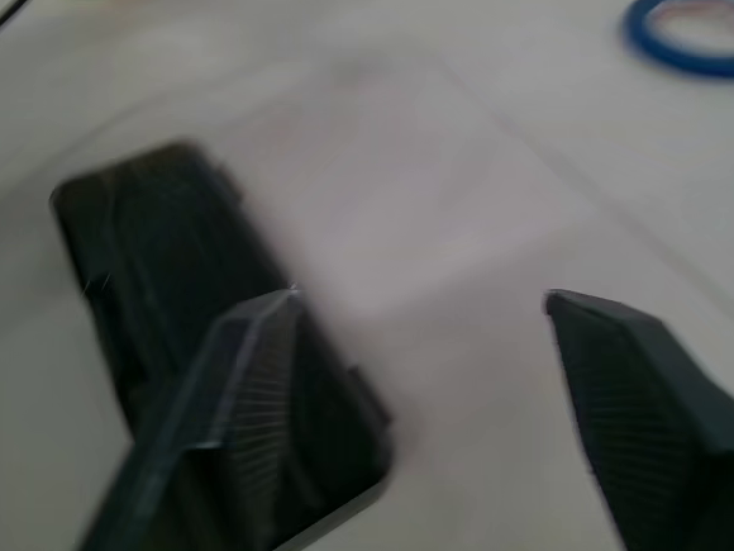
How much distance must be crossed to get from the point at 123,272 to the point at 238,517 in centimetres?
21.6

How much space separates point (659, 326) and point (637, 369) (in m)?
0.011

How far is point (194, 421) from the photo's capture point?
0.200 ft

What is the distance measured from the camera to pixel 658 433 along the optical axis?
6.6 centimetres

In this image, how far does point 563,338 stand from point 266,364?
56mm

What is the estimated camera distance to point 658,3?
408mm

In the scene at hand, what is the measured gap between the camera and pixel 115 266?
0.252m

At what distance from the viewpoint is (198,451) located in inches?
2.29

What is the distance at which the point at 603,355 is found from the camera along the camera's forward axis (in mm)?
79

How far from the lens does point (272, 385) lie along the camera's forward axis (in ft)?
0.262

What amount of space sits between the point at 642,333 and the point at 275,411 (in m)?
0.057

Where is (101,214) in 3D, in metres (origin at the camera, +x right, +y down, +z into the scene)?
(-0.148, -0.034, 0.273)

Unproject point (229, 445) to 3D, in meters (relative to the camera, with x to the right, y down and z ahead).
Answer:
(-0.017, 0.021, 0.061)

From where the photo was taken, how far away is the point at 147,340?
227 millimetres

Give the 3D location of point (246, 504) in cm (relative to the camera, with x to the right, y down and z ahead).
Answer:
(-1.6, 3.0, 6.6)

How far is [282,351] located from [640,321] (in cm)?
5.8

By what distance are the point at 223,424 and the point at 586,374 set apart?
0.195 ft

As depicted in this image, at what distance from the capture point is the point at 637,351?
7.2 centimetres
